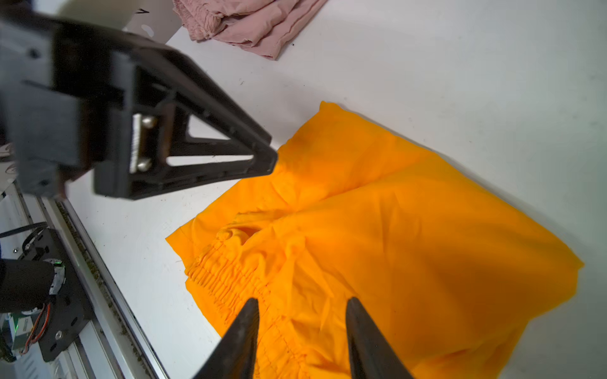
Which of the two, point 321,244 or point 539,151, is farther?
point 539,151

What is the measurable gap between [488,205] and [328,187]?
131 mm

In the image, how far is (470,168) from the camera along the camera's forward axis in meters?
0.229

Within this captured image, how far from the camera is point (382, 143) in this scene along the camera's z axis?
0.716 feet

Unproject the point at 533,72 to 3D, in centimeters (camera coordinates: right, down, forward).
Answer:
(26.9, -12.4, 24.7)

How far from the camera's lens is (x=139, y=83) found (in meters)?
0.090

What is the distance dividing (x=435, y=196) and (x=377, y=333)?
143 millimetres

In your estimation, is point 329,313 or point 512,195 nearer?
point 329,313

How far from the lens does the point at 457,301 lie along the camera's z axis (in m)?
0.156

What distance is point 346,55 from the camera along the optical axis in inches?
13.14

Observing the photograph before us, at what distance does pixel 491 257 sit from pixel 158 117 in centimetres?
23.2

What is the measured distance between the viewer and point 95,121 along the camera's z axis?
9.0 cm

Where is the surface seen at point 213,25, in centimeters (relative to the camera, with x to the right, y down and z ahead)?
(-17.1, -28.9, 40.9)

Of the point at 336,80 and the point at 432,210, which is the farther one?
the point at 336,80

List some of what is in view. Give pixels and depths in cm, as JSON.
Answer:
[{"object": "waistband", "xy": [226, 281], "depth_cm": 20.1}, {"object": "pink shorts", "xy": [249, 23], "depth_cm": 39.7}]

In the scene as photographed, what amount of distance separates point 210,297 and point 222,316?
2.2 cm

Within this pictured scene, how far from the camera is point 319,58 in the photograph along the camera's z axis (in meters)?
0.347

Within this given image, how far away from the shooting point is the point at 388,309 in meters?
0.167
